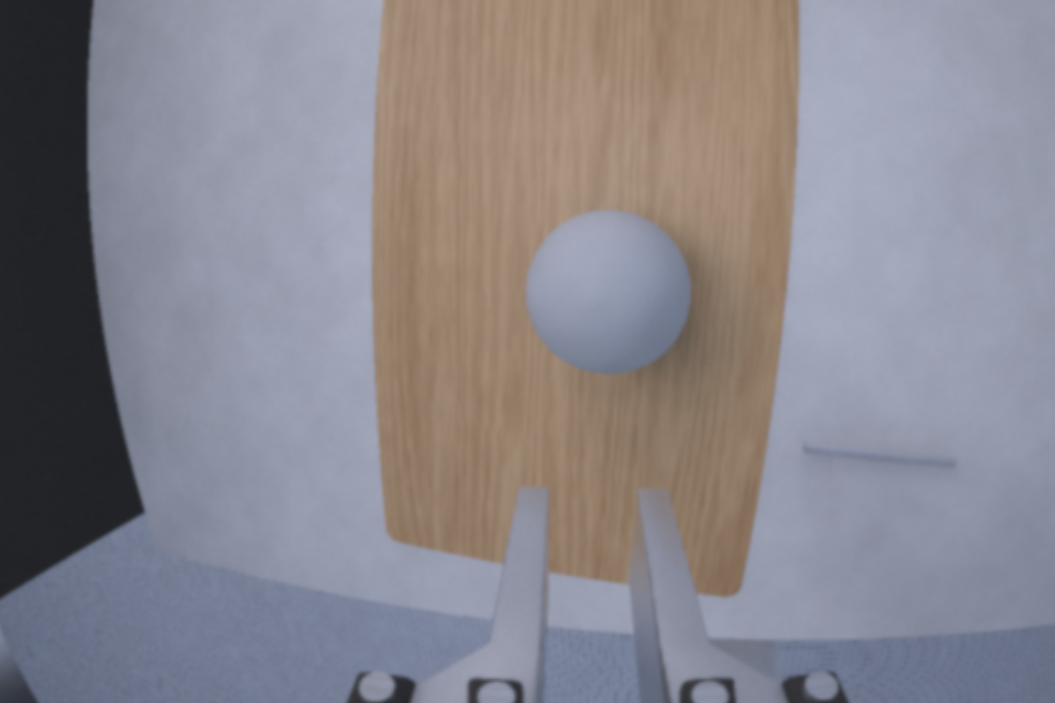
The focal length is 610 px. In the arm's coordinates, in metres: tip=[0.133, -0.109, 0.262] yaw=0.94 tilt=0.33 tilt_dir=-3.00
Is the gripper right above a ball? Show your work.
Ball: pixel (608, 291)
Where the gripper would land: (667, 349)
Gap right in the image: about -0.017 m
Gap up in the image: about 0.033 m
Image right, in the arm's axes = (cos(yaw), sin(yaw)) = (cos(0.94), sin(0.94)) = (0.590, 0.808)
Image up, in the arm's axes = (-sin(yaw), cos(yaw)) = (-0.808, 0.590)
Move = gap right * image right + gap up * image up = -0.017 * (0.590, 0.808) + 0.033 * (-0.808, 0.590) = (-0.037, 0.006) m
Target = tip + move = (0.133, -0.109) + (-0.037, 0.006) = (0.096, -0.103) m
Length of the move = sqrt((-0.037)^2 + 0.006^2) = 0.037 m
Lined up (within 0.02 m)? 0.037 >= 0.02, so no
